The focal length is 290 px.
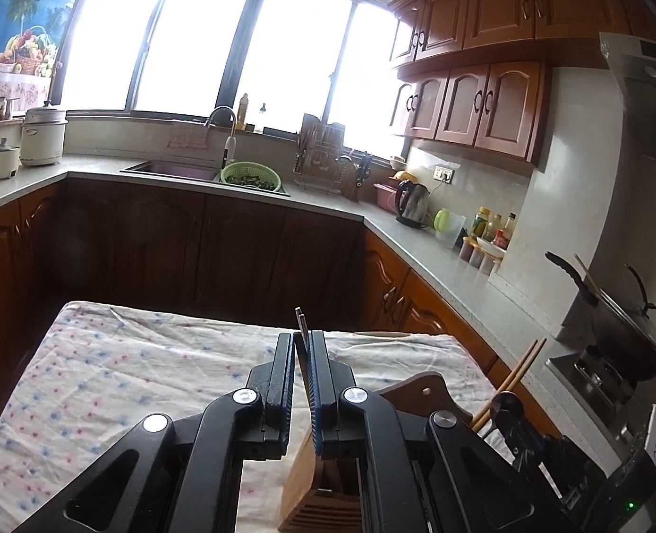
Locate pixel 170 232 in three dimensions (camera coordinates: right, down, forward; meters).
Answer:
(-0.687, -0.152, 1.140)

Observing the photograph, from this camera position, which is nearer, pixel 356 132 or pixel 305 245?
pixel 305 245

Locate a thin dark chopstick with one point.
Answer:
[301, 321]

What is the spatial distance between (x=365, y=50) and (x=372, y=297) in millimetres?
1733

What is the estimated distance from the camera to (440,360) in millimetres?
526

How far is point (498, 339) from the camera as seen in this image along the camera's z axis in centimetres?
57.2

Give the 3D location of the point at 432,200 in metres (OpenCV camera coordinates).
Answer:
(0.654, -0.404, 1.702)

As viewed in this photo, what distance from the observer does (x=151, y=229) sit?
3.638ft

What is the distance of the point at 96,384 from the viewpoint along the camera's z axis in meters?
0.252

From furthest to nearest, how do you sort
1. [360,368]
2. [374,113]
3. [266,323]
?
[374,113] → [266,323] → [360,368]

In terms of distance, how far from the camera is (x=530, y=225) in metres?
0.822

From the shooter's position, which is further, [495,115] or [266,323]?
[266,323]

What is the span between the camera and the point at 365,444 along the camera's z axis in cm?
6.5

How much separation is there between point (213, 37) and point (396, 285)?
1870mm

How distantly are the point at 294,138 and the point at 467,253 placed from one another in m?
1.261

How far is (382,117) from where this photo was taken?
1797 mm

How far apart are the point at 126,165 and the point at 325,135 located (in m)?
1.081

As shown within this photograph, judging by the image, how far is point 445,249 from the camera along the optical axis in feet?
3.988
